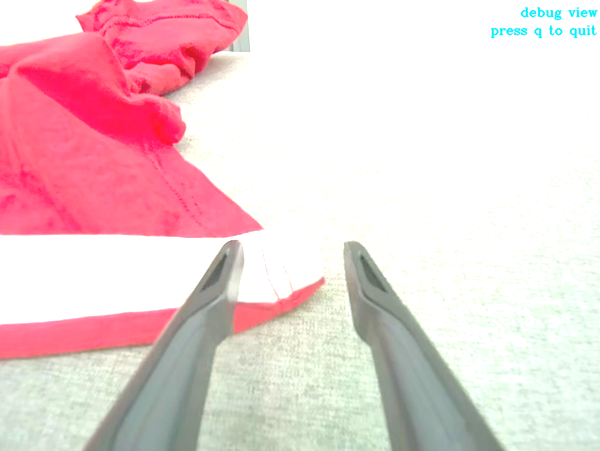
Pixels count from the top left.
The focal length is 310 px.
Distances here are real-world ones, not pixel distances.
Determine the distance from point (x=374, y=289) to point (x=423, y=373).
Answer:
Between point (x=374, y=289) and point (x=423, y=373), the distance is 28 mm.
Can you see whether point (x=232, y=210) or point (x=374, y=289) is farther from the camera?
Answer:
Comparing how far point (x=232, y=210) and point (x=374, y=289) are from the camera, the farther is point (x=232, y=210).
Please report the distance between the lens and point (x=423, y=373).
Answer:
From the lens, point (x=423, y=373) is about 63 mm away.
